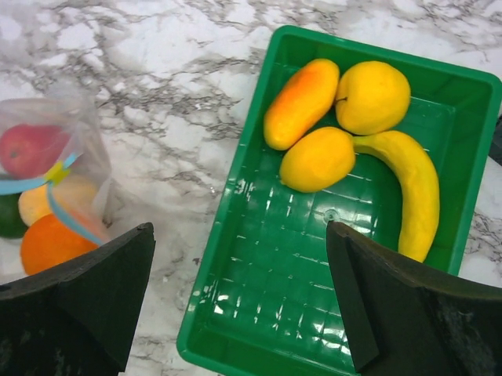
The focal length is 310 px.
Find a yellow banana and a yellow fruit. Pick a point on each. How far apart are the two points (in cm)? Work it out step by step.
Yellow banana: pixel (393, 146), depth ≈ 31.5 cm
Yellow fruit: pixel (373, 94), depth ≈ 30.8 cm
Gap in the image plane ≈ 5.7 cm
Depth gap = 31.5 - 30.8 = 0.7 cm
Distance = √(gap in the image plane² + depth gap²) = √(5.7² + 0.7²) = 5.7 cm
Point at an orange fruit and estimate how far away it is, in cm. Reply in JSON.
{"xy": [49, 244], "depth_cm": 26.9}
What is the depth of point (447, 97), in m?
0.357
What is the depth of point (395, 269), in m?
0.086
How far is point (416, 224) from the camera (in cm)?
29.9
